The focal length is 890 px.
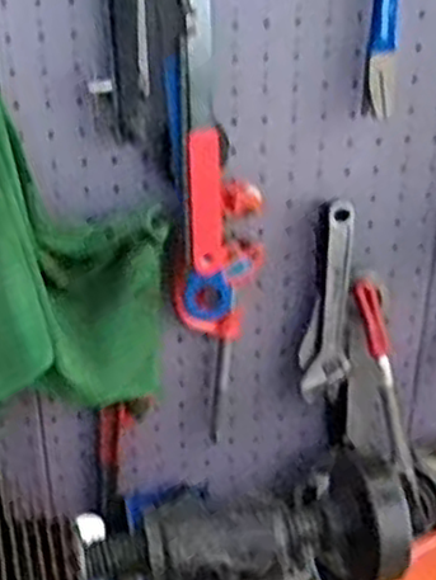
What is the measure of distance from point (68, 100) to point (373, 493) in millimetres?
592

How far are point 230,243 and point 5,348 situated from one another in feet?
0.831

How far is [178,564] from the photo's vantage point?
357 millimetres

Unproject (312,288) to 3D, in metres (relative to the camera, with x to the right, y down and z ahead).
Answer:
(0.101, 0.000, 0.977)

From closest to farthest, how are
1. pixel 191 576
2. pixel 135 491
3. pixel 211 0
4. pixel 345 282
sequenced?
pixel 191 576, pixel 211 0, pixel 345 282, pixel 135 491

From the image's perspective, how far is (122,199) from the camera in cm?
91.6

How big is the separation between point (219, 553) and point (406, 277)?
0.700 metres

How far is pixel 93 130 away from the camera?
87.3 cm

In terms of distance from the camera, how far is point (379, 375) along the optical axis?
38.96 inches

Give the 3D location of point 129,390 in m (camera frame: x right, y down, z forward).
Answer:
(-0.097, 0.109, 0.957)

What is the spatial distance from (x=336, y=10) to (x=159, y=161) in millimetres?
216

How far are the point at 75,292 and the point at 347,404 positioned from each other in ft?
1.147

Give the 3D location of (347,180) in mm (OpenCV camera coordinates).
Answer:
(134, -112, 951)

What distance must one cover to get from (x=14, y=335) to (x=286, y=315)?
0.311 meters

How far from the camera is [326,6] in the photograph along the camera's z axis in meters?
0.871

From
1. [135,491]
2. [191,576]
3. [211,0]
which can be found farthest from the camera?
[135,491]

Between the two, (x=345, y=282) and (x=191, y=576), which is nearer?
(x=191, y=576)

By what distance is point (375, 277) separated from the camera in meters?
1.007

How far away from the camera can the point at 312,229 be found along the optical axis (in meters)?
0.944

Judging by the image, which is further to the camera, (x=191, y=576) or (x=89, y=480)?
(x=89, y=480)

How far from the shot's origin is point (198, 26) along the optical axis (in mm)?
810

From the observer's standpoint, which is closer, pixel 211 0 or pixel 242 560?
pixel 242 560

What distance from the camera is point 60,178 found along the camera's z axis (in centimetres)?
88.6
